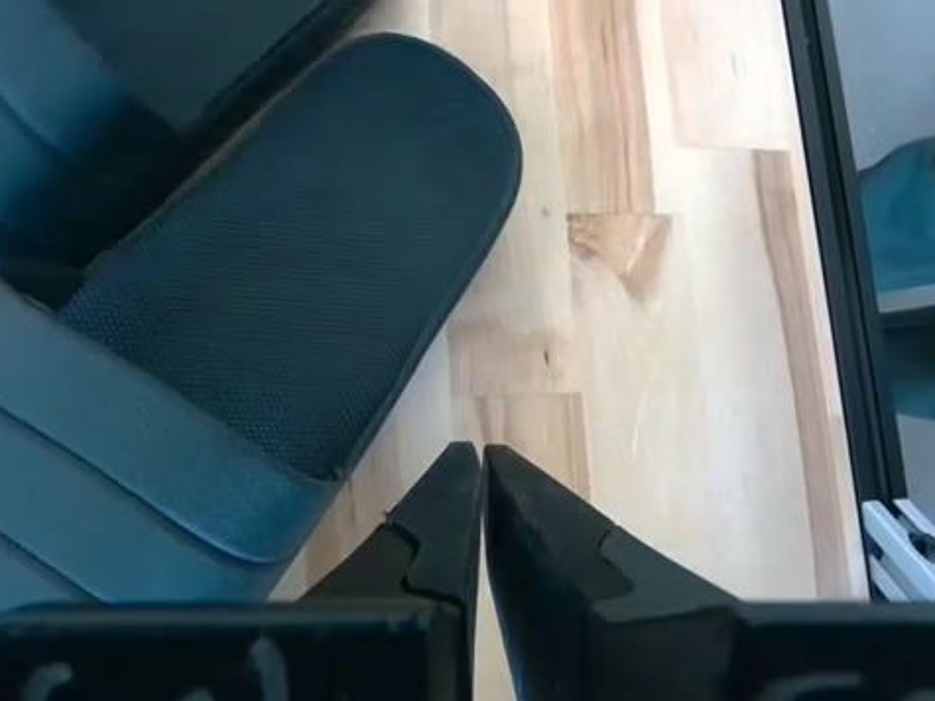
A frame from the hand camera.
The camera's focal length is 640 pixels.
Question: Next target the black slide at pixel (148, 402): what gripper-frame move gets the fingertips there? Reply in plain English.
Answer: Roughly 2.6 inches to the left, 0.1 inches up and 0.8 inches forward.

